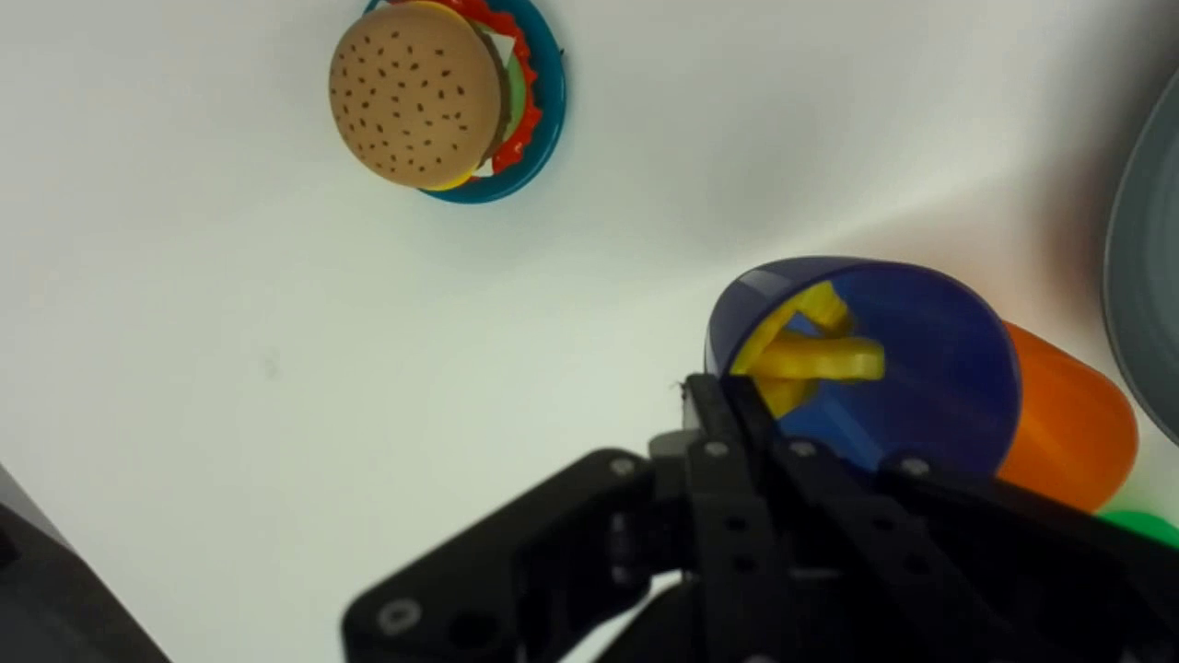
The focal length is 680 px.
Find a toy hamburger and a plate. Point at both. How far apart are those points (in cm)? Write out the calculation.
Toy hamburger: pixel (431, 79), depth ≈ 23.8 cm
Plate: pixel (484, 190), depth ≈ 30.7 cm
Gap across the image ≈ 2.5 cm
Depth gap = 30.7 − 23.8 = 6.9 cm
Straight-line distance = √(gap across the image² + depth gap²) = √(2.5² + 6.9²) = 7.3 cm
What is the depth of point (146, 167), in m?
0.353
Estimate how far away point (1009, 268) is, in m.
0.290
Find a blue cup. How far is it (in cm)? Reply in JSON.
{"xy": [939, 411], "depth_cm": 19.4}
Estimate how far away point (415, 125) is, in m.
0.245
